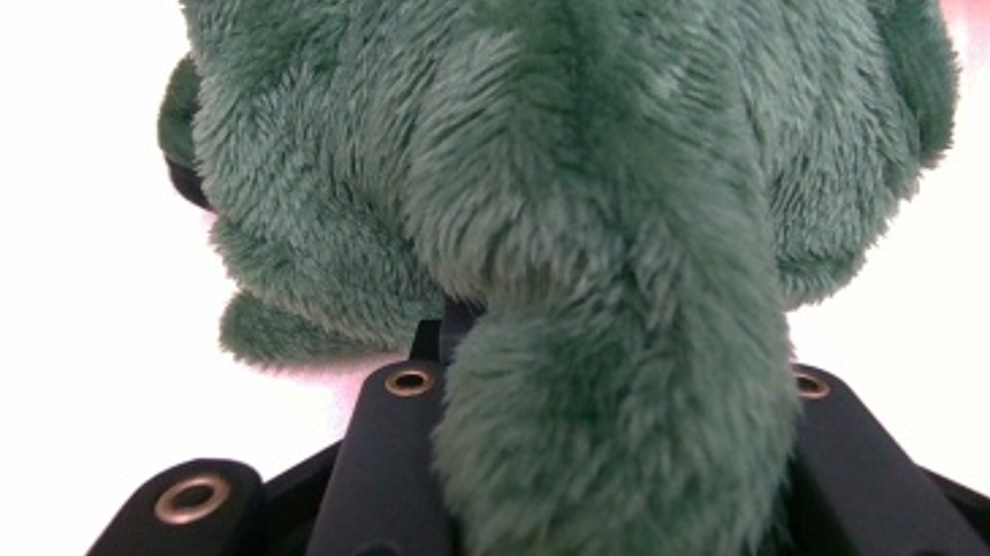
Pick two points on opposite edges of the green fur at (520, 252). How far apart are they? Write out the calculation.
Actual size ≈ 10.7 cm
Endpoints: (221, 252), (861, 252)
Size in pixels = 861 - 221 = 640 px
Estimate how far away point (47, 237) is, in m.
0.146
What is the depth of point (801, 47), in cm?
8.2
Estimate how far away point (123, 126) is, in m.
0.157
